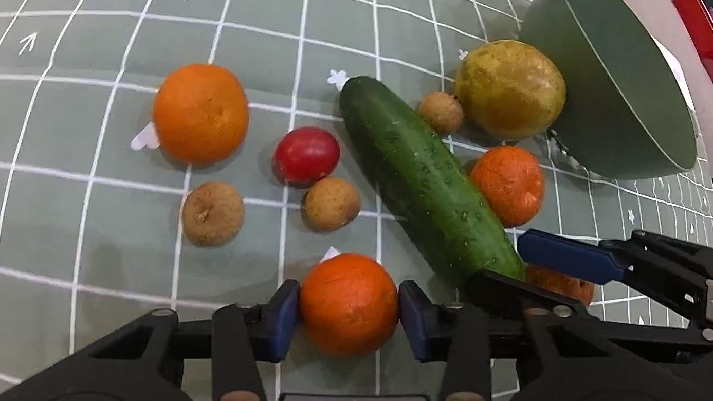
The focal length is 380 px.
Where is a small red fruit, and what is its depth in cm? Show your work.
Location: (307, 153)
Edges: (274, 155), (339, 155)
Apparent size = 339 - 274 = 65 px
True size: about 3.0 cm
Distance = focal length * true size / apparent size = 380 * 3.0 / 65 = 17.5 cm
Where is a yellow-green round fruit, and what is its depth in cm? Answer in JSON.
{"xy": [510, 88], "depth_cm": 19.4}
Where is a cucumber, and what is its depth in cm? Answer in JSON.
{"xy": [424, 185], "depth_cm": 17.7}
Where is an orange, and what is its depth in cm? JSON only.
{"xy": [199, 109], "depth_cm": 14.3}
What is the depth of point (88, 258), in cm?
14.1
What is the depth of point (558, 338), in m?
0.084
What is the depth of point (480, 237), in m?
0.176
